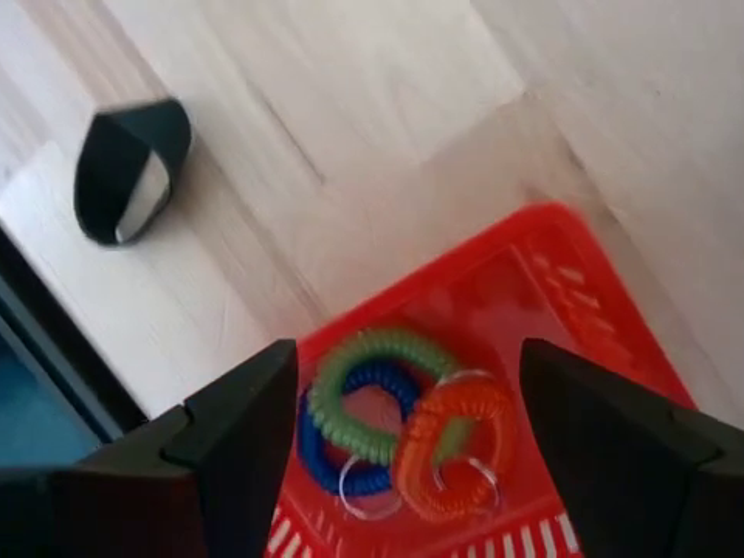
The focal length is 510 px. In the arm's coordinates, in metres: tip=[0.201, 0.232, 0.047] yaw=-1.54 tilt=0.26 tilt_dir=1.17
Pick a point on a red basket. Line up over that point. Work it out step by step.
Red basket: pixel (523, 284)
Going straight down, the gripper lands at: (443, 291)
Gap right in the picture ~ 0.024 m
Gap up in the picture ~ 0.003 m
Picture right, in the arm's axes = (cos(yaw), sin(yaw)) = (cos(-1.54), sin(-1.54)) = (0.031, -1.000)
Picture up, in the arm's axes = (-sin(yaw), cos(yaw)) = (1.000, 0.031)
Move = gap right * picture right + gap up * picture up = 0.024 * (0.031, -1.000) + 0.003 * (1.000, 0.031) = (0.004, -0.024) m
Goal = tip + move = (0.201, 0.232) + (0.004, -0.024) = (0.205, 0.208) m
Length of the move = sqrt(0.004**2 + (-0.024)**2) = 0.024 m
Lined up before moving (within 0.02 m)? 0.024 >= 0.02, so no
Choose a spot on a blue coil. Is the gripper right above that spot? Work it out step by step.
Blue coil: pixel (378, 372)
Going straight down, the gripper lands at: (443, 291)
Gap right in the picture ~ -0.020 m
Gap up in the picture ~ -0.026 m
Picture right, in the arm's axes = (cos(yaw), sin(yaw)) = (cos(-1.54), sin(-1.54)) = (0.031, -1.000)
Picture up, in the arm's axes = (-sin(yaw), cos(yaw)) = (1.000, 0.031)
Move = gap right * picture right + gap up * picture up = -0.020 * (0.031, -1.000) + (-0.026) * (1.000, 0.031) = (-0.027, 0.019) m
Goal = tip + move = (0.201, 0.232) + (-0.027, 0.019) = (0.174, 0.251) m
Length of the move = sqrt((-0.027)**2 + 0.019**2) = 0.033 m
Lined up (within 0.02 m)? 0.033 >= 0.02, so no
